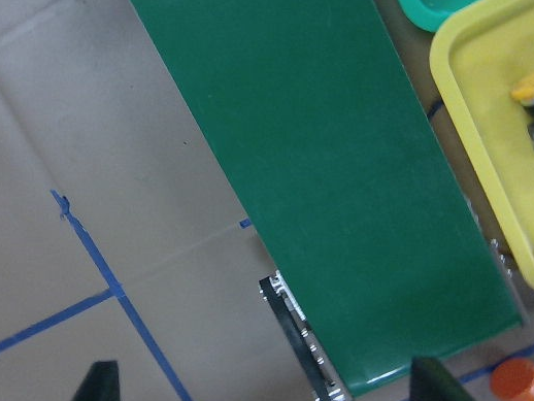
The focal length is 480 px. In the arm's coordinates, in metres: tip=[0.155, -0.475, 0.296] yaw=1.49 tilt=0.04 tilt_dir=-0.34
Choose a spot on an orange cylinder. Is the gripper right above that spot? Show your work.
Orange cylinder: at (519, 382)
Where the gripper would land: (243, 216)
Error right in the image ~ 0.268 m
Error up in the image ~ -0.168 m
Image right, in the arm's axes = (cos(yaw), sin(yaw)) = (cos(1.49), sin(1.49)) = (0.081, 0.997)
Image up, in the arm's axes = (-sin(yaw), cos(yaw)) = (-0.997, 0.081)
Move = error right * image right + error up * image up = 0.268 * (0.081, 0.997) + (-0.168) * (-0.997, 0.081) = (0.189, 0.254) m
Goal = tip + move = (0.155, -0.475) + (0.189, 0.254) = (0.344, -0.221) m
Distance to move = sqrt(0.189**2 + 0.254**2) = 0.317 m
Lined up (within 0.02 m)? 0.317 >= 0.02, so no
